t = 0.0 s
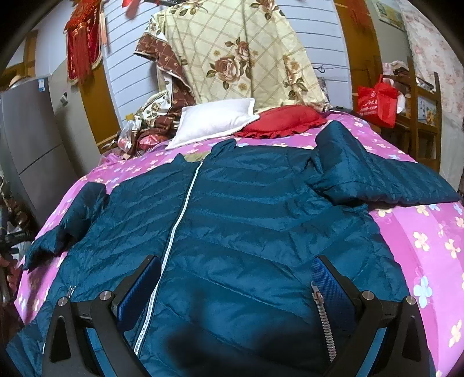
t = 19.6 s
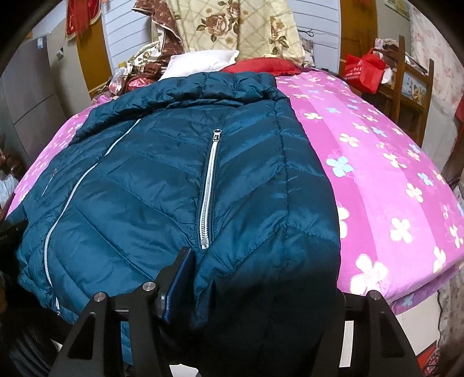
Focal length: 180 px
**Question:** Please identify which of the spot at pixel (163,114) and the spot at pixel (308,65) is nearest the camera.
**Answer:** spot at pixel (163,114)

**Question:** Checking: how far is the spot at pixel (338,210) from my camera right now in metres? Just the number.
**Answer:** 0.15

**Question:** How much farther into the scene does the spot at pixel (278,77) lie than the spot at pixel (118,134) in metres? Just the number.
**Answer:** 0.33

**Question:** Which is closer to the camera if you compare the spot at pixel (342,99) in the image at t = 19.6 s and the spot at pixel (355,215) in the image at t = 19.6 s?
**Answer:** spot at pixel (355,215) in the image at t = 19.6 s

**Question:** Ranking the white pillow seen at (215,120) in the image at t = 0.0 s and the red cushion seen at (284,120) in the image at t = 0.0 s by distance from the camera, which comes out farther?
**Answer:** white pillow

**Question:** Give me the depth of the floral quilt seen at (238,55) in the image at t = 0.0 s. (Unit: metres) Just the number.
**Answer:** 0.74

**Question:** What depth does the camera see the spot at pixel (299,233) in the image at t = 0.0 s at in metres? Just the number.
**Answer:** 0.20

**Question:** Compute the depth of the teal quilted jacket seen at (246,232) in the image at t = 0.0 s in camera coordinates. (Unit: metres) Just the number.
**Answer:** 0.22

